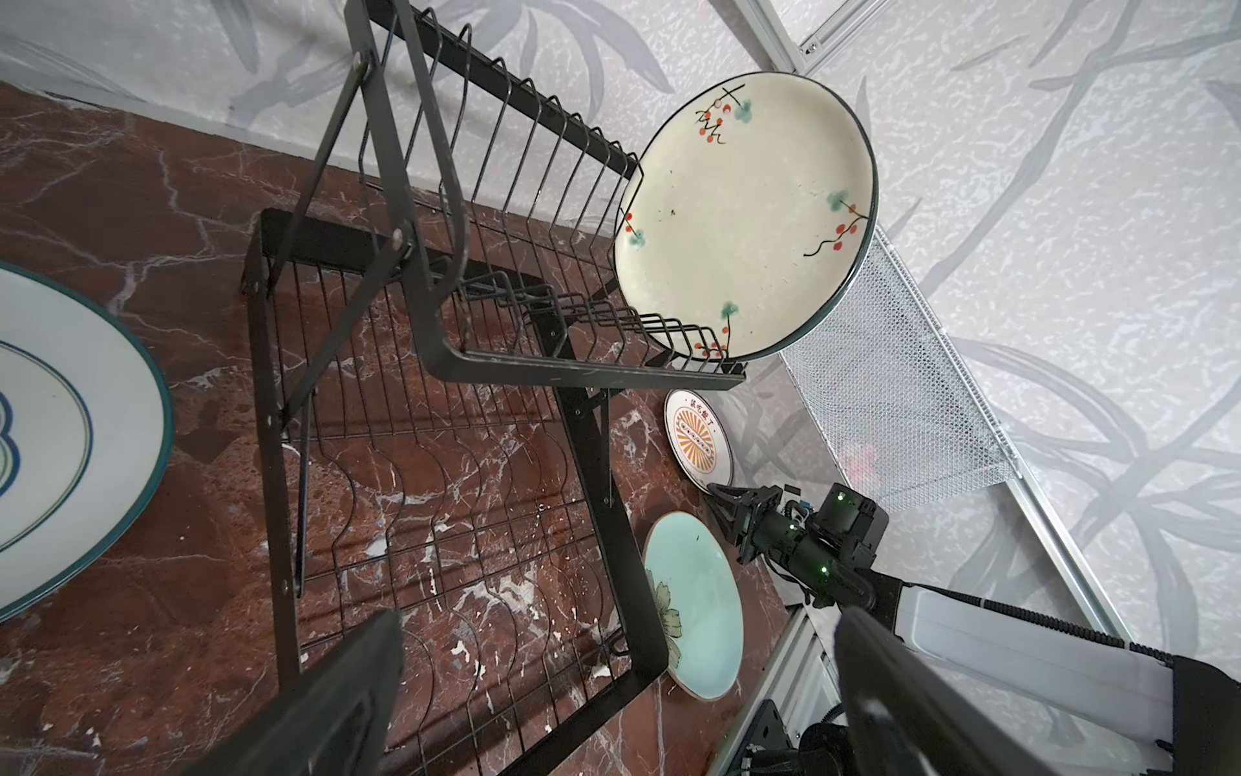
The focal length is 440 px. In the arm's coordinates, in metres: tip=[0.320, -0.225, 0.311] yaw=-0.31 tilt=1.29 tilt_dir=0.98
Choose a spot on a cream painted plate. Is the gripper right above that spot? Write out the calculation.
Cream painted plate: pixel (752, 195)
Where the gripper would land: (271, 728)
Gap right in the image ≈ 0.112 m
Gap up in the image ≈ 0.289 m
Image right, in the arm's axes = (cos(yaw), sin(yaw)) = (cos(-0.31), sin(-0.31)) = (0.952, -0.305)
Image up, in the arm's axes = (-sin(yaw), cos(yaw)) = (0.305, 0.952)
Move = gap right × image right + gap up × image up = 0.112 × (0.952, -0.305) + 0.289 × (0.305, 0.952) = (0.195, 0.241) m
Target = tip + move = (0.320, -0.225) + (0.195, 0.241) = (0.515, 0.016) m
Length of the move = √(0.195² + 0.241²) = 0.310 m
Lined up (within 0.02 m)? 0.310 ≥ 0.02, so no
